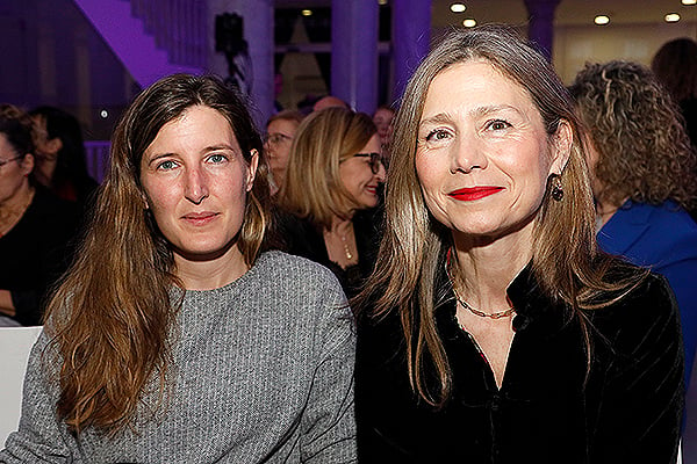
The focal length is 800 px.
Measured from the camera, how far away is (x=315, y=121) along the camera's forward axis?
3.39 meters

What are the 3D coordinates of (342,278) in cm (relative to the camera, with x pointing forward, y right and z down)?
(315, -3, 18)

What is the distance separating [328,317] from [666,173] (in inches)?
46.7

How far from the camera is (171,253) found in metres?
1.90

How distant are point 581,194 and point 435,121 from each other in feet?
1.16

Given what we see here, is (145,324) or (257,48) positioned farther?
(257,48)

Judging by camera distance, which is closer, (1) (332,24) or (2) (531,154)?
(2) (531,154)

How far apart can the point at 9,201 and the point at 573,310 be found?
2618 mm

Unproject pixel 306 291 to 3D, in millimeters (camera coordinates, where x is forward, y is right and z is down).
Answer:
(1872, -99, 139)

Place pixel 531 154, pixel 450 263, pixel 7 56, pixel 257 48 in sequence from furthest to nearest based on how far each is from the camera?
pixel 7 56
pixel 257 48
pixel 450 263
pixel 531 154

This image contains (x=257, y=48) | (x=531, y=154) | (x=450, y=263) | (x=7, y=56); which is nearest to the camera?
(x=531, y=154)

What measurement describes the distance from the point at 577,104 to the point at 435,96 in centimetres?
108

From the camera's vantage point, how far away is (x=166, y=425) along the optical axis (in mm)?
1691

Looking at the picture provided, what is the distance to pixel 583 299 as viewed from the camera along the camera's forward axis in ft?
5.12

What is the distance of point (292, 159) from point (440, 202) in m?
1.92

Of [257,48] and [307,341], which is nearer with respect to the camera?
[307,341]

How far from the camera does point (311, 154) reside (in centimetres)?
337

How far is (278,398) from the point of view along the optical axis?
69.1 inches

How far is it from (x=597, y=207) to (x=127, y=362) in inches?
62.6

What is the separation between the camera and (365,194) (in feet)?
11.0

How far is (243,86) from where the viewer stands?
670cm

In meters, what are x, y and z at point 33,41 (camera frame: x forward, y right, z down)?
(8.45, -3.32, -2.01)

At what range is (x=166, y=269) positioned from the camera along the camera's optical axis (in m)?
1.87
